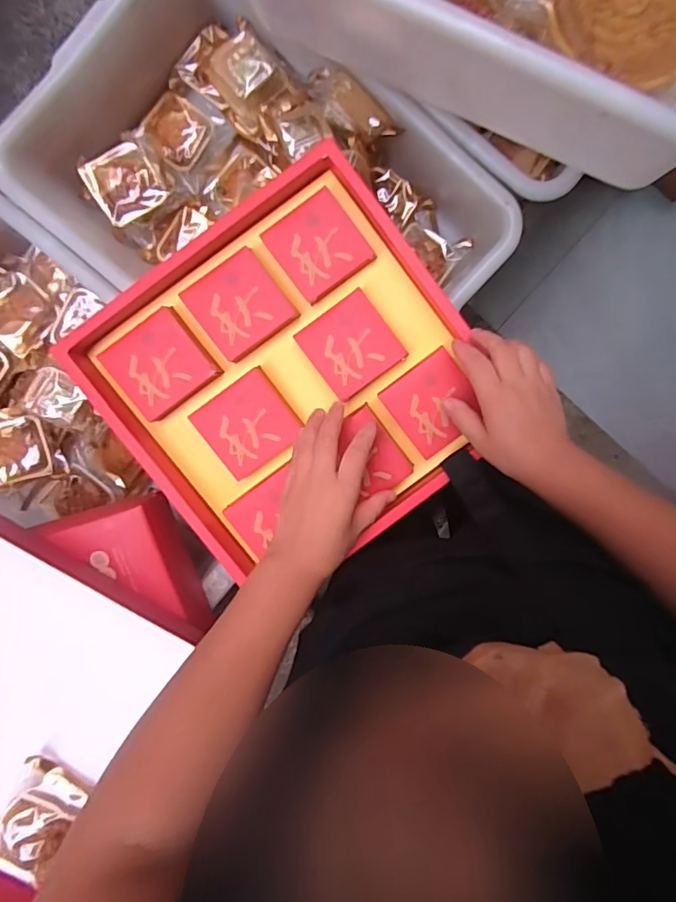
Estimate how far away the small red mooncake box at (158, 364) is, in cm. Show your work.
Edge pixels: (121, 392), (193, 336)
True size ≈ 9.3 cm
Size in pixels = √((193 - 121)² + (392 - 336)²) = 91 px
Focal length ≈ 500 px
Distance = focal length · true size / size in pixels = 500 · 9.3 / 91 = 51.1 cm
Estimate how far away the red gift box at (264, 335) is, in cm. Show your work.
Edge pixels: (154, 484), (429, 276)
True size ≈ 35.8 cm
Size in pixels = √((429 - 154)² + (484 - 276)²) = 345 px
Distance = focal length · true size / size in pixels = 500 · 35.8 / 345 = 51.9 cm
